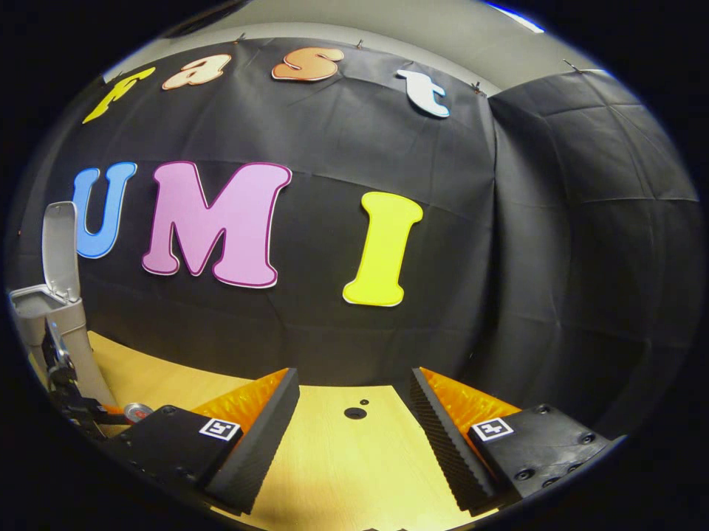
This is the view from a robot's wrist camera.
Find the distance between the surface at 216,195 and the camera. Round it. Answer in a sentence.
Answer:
From the lens, the surface at 216,195 is about 17 inches away.
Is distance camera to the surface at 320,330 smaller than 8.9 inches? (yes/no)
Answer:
no
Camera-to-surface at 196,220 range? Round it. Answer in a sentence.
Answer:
The range from the camera to the surface at 196,220 is 17 inches.
